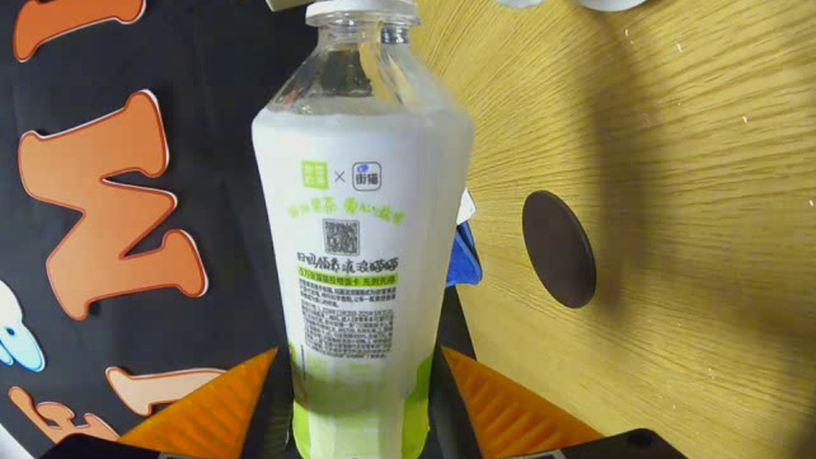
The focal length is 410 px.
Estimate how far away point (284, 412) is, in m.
0.112
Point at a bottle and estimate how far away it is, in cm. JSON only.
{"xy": [364, 131], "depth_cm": 8.7}
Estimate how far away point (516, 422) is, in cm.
8.7
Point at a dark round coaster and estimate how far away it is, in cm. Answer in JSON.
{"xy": [556, 237], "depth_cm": 27.7}
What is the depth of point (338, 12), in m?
0.098
